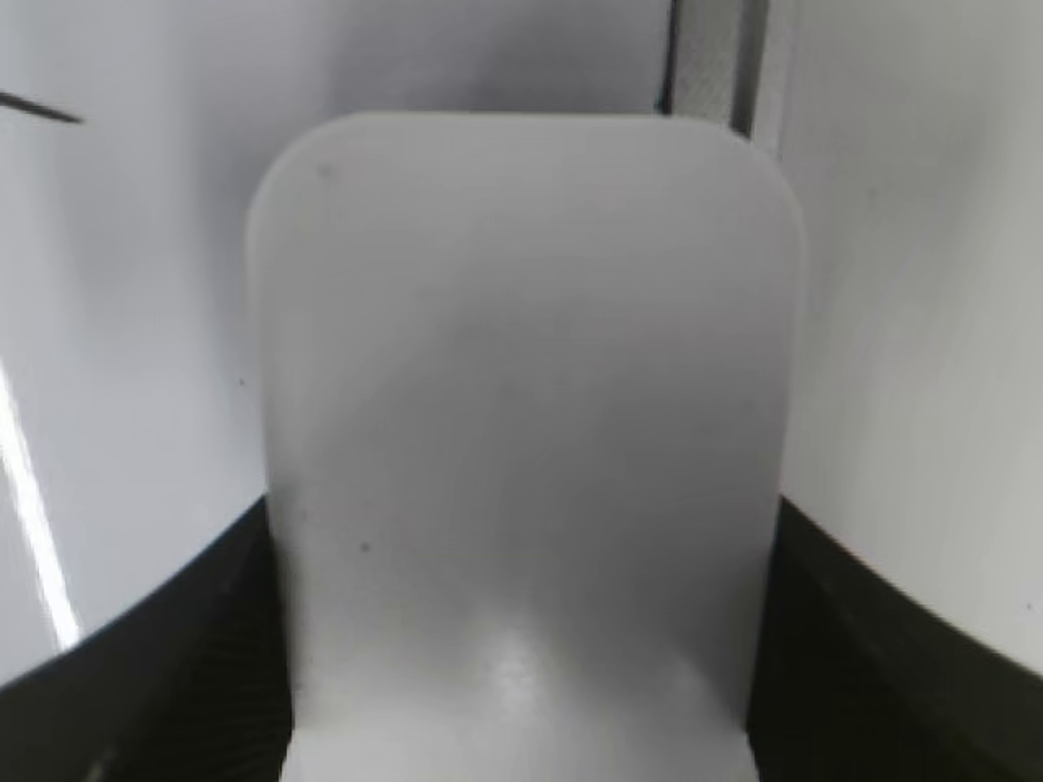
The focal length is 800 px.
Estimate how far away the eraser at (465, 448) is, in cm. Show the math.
Physical span ≈ 5.9 cm
Endpoints: (266, 448), (781, 448)
Span in pixels = 781 - 266 = 515 px
Depth = focal length · physical span / span in pixels = 800 · 5.9 / 515 = 9.2 cm
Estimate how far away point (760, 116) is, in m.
0.139
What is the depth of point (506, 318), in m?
0.087
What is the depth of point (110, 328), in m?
0.147
